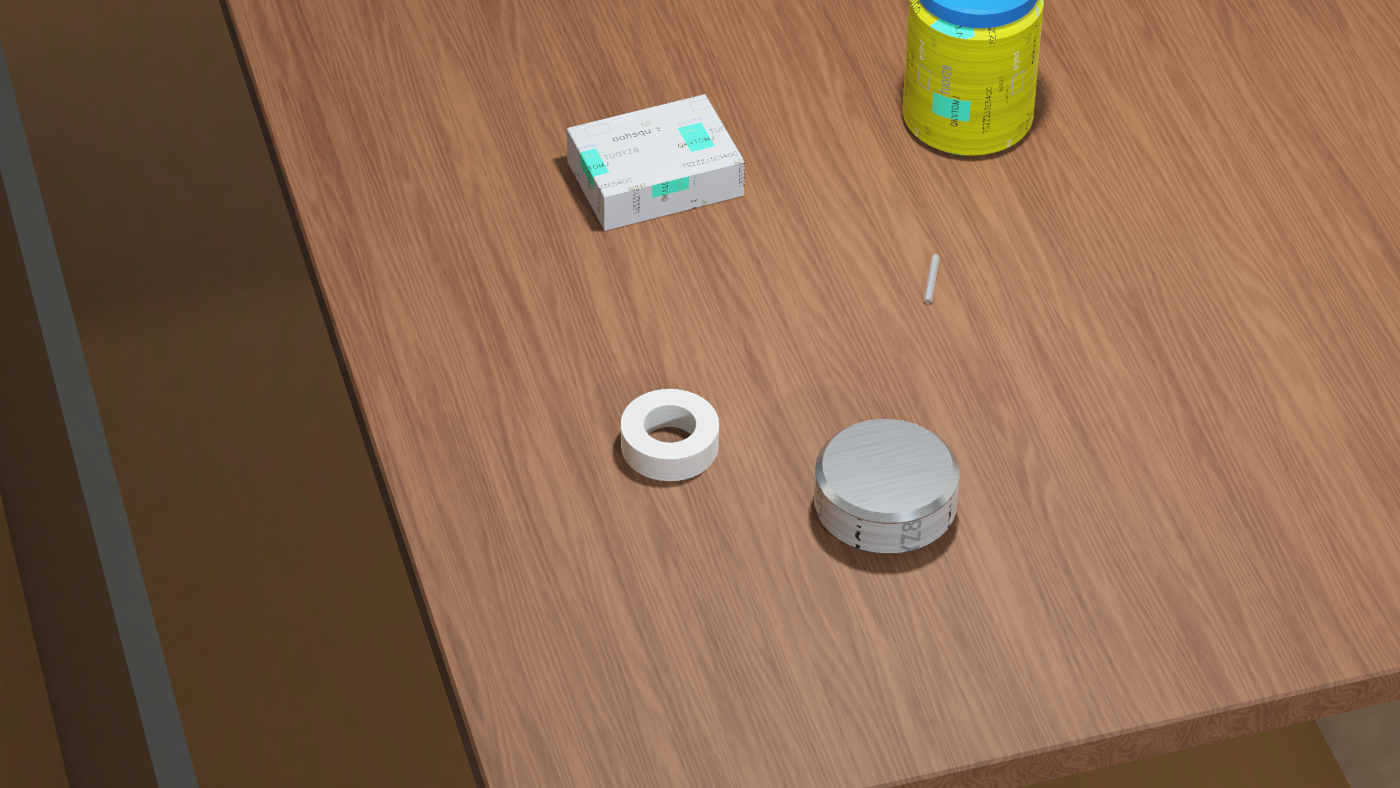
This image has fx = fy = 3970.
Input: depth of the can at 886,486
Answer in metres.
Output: 2.33 metres
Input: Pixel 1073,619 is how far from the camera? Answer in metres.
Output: 2.30 metres
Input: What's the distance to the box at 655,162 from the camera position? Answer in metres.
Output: 2.53 metres
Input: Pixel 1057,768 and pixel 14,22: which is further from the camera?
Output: pixel 14,22
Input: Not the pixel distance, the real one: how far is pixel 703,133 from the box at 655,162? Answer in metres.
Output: 0.04 metres
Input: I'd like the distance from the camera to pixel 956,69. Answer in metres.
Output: 2.53 metres
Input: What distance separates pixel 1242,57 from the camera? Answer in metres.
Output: 2.66 metres
